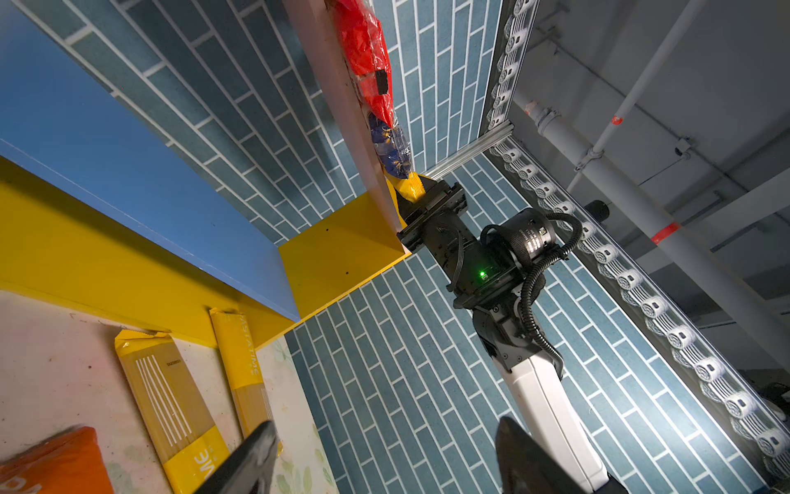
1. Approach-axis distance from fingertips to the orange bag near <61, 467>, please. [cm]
Approx. 8 cm
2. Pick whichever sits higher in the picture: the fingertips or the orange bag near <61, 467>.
The fingertips
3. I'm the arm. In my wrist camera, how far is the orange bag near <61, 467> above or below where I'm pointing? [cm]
Down by 15 cm
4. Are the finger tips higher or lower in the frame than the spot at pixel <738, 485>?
Higher
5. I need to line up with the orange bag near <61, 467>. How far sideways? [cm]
Left by 27 cm
